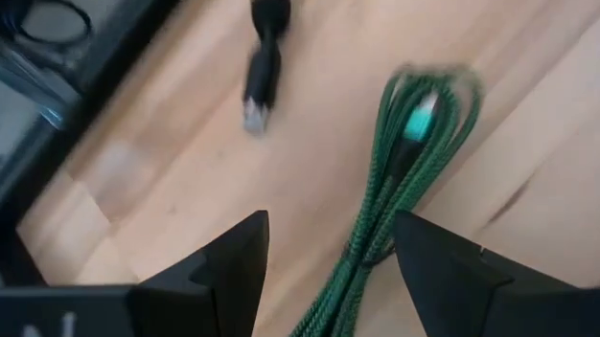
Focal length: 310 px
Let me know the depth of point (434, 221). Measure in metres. It's 0.126 m away.
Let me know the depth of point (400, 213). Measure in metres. It's 0.100 m away.
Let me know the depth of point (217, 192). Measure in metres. It's 0.162 m away.
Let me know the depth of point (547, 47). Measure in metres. It's 0.120 m away.
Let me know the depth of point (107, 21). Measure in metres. It's 0.185 m away.
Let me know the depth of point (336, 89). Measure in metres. It's 0.148 m away.
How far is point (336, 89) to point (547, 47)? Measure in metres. My estimate is 0.086 m.
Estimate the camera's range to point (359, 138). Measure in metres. Around 0.141 m.
